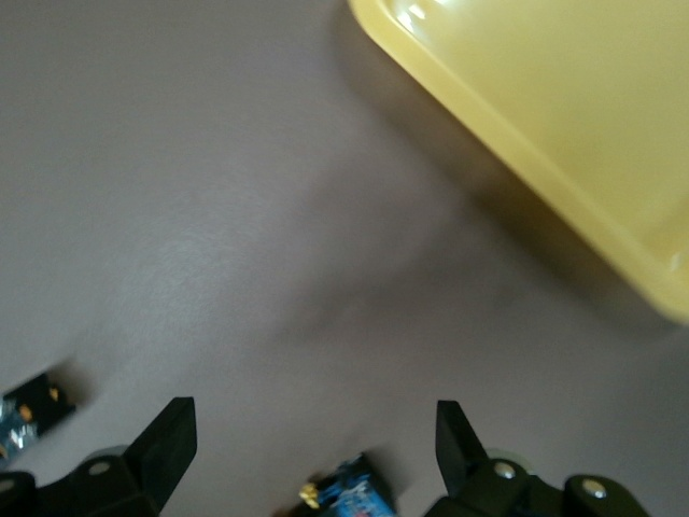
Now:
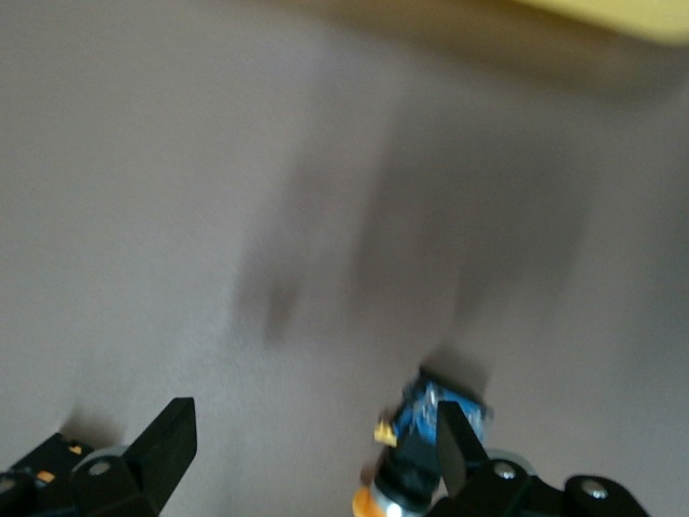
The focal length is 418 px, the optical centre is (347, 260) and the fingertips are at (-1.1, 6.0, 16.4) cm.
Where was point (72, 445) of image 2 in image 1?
[52, 387]
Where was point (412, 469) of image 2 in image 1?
out of view
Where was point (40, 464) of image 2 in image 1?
[22, 399]
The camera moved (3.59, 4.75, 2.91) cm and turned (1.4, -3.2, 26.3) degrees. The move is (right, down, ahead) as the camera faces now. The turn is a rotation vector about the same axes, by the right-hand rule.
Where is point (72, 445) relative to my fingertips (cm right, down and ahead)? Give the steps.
Match in image 1: (52, 387)
Lens distortion: small
Corrected for the turn = (52, 387) rotated by (-1.4, 3.2, -26.3) degrees = (168, 504)
Disparity in x = 168 − 72 = 96 px
Pixels from centre = 168 − 347 = -179 px
Depth = (focal length × move right − pixels from centre × move ahead) ÷ disparity = (418 × 3.59 − (-179) × 2.91) ÷ 96 = (1500.62 − (-520.89)) ÷ 96 = 2021.51 ÷ 96 = 21.1 cm
Right of the camera ≈ -14.1 cm
Down from the camera ≈ 9.4 cm
Offset = (right, down, depth) − fingertips = (-14.1, 9.4, 21.1) − (-1.1, 6.0, 16.4) = (-13.0, 3.4, 4.7) cm
Between the fingers? no
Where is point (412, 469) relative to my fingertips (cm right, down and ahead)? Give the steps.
Match in image 1: out of view, so can't triangulate
Depth by eye ≈ 18.6 cm
Right of the camera = (x − centre x) × depth ÷ focal length = (412 − 347) × 18.6 ÷ 418 = 2.9 cm
Down from the camera = (y − centre y) × depth ÷ focal length = (469 − 260) × 18.6 ÷ 418 = 9.3 cm
Offset = (right, down, depth) − fingertips = (2.9, 9.3, 18.6) − (-1.1, 6.0, 16.4) = (4.0, 3.3, 2.2) cm
Between the fingers? no
